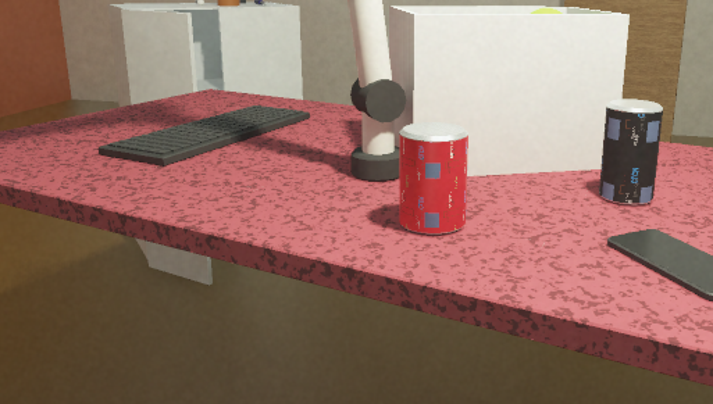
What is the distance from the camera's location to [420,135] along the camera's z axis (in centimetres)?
67.8

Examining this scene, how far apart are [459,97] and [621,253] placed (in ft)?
1.04

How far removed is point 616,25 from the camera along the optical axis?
0.86 m

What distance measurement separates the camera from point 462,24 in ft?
2.75

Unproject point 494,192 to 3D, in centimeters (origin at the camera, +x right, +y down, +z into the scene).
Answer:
(17.7, -1.2, 84.2)

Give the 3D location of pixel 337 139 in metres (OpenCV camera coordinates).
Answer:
(-0.031, -0.105, 1.114)

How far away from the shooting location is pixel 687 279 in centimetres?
57.6

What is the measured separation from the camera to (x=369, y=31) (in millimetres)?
832

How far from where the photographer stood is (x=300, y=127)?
3.949 feet

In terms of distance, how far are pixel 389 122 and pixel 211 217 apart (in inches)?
10.28

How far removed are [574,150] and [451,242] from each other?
326 mm

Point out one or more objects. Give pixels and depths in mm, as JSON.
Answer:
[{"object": "keyboard", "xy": [202, 135], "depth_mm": 1081}, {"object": "can", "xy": [630, 152], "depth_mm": 755}]

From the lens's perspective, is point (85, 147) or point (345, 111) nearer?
point (85, 147)

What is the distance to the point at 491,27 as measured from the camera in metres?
0.84

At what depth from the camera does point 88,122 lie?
125.3cm

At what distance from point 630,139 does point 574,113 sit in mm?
154
